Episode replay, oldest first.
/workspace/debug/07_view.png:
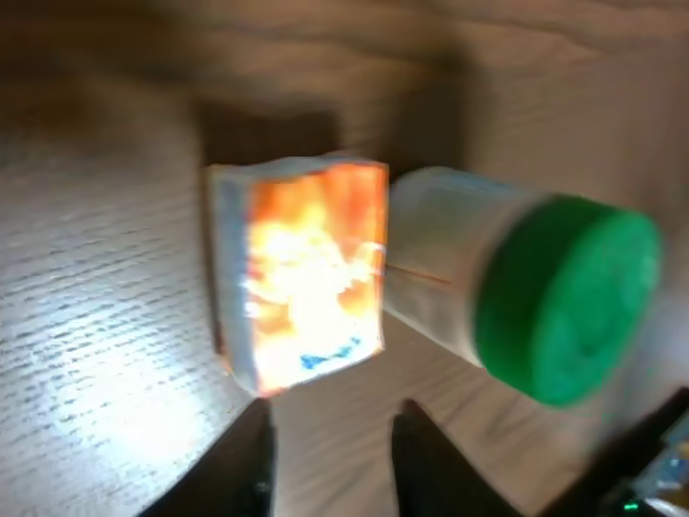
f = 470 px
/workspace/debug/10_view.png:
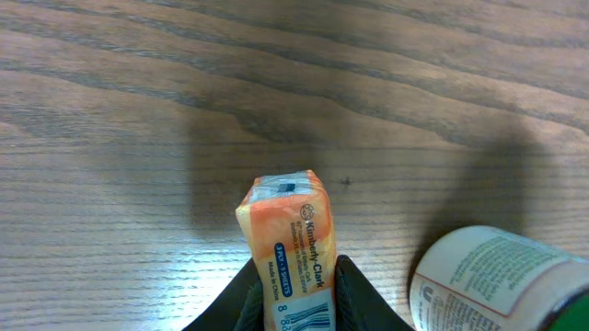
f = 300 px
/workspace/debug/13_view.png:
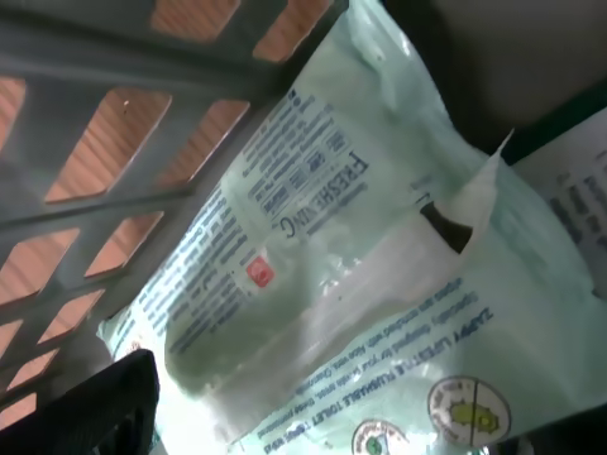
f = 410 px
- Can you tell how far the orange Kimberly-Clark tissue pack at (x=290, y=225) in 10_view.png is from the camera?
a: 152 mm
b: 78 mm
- b
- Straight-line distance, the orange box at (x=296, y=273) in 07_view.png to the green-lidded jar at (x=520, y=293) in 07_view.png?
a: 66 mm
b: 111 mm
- a
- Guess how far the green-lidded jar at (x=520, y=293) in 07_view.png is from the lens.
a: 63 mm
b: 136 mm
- b
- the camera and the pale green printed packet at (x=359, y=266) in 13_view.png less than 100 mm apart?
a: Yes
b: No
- a
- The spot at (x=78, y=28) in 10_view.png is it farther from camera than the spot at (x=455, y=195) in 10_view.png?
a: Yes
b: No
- b
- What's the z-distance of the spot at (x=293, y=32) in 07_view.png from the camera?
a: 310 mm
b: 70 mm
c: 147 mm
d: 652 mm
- c
